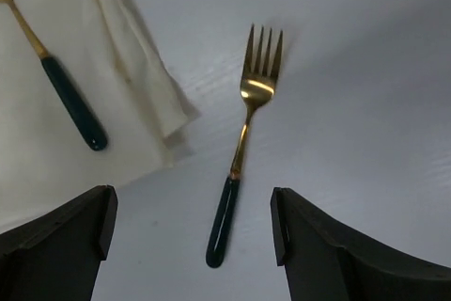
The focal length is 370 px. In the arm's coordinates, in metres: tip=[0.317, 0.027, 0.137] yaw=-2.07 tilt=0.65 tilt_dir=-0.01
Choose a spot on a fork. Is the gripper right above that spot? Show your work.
Fork: at (259, 78)
Going straight down, the gripper lands at: (258, 126)
Error right in the image ≈ 0.000 m
Error up in the image ≈ 0.034 m
Image right, in the arm's axes = (cos(yaw), sin(yaw)) = (cos(-2.07), sin(-2.07)) = (-0.479, -0.878)
Image up, in the arm's axes = (-sin(yaw), cos(yaw)) = (0.878, -0.479)
Move = error right × image right + error up × image up = 0.000 × (-0.479, -0.878) + 0.034 × (0.878, -0.479) = (0.030, -0.016) m
Goal = tip + move = (0.317, 0.027) + (0.030, -0.016) = (0.347, 0.011) m
Distance to move = √(0.030² + (-0.016)²) = 0.034 m
Lined up (within 0.02 m)? 0.034 ≥ 0.02, so no
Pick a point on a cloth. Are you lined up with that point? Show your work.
Cloth: at (25, 161)
Going straight down, the gripper lands at: (258, 126)
Error right in the image ≈ -0.207 m
Error up in the image ≈ -0.047 m
Image right, in the arm's axes = (cos(yaw), sin(yaw)) = (cos(-2.07), sin(-2.07)) = (-0.479, -0.878)
Image up, in the arm's axes = (-sin(yaw), cos(yaw)) = (0.878, -0.479)
Move = error right × image right + error up × image up = -0.207 × (-0.479, -0.878) + (-0.047) × (0.878, -0.479) = (0.058, 0.204) m
Goal = tip + move = (0.317, 0.027) + (0.058, 0.204) = (0.375, 0.231) m
Distance to move = √(0.058² + 0.204²) = 0.212 m
Lined up (within 0.02 m)? 0.212 ≥ 0.02, so no
